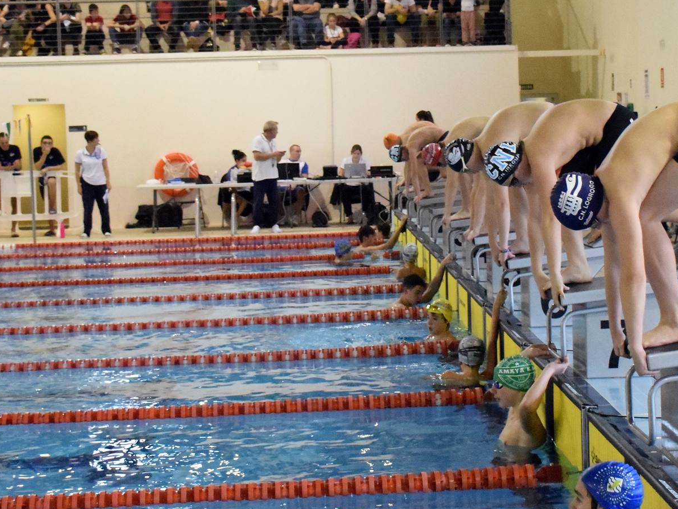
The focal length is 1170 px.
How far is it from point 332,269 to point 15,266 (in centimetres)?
370

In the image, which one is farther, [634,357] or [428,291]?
[428,291]

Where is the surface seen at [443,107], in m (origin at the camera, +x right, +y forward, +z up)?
(1.54, 17.15, 2.17)

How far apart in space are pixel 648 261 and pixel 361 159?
1223 cm

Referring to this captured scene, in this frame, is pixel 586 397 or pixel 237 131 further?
pixel 237 131

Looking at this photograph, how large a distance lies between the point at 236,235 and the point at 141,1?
429 cm

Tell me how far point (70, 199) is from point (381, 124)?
4.64 meters

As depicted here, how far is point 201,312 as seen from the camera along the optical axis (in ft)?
32.3

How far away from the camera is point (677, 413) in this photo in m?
3.80

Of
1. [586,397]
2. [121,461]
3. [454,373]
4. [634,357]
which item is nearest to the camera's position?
[634,357]

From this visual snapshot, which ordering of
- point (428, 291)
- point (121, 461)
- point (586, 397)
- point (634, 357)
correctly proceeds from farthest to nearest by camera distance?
point (428, 291) > point (121, 461) > point (586, 397) > point (634, 357)

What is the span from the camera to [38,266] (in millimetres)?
13112

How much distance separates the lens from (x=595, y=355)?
5.10 meters

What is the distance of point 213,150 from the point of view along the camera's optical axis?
17373 mm

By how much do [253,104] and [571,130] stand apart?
12.1 m

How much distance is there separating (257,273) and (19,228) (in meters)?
6.69

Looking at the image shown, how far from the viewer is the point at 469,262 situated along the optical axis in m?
8.72

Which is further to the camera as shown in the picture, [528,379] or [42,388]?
[42,388]

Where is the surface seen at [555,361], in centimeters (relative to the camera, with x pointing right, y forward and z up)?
(95, 512, -47)

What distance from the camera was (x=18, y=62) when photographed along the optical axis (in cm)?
1698

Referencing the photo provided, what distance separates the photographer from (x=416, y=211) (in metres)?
12.6

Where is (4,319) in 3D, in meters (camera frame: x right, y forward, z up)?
(-2.74, 9.84, -0.53)

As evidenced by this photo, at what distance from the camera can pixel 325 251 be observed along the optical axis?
1348cm
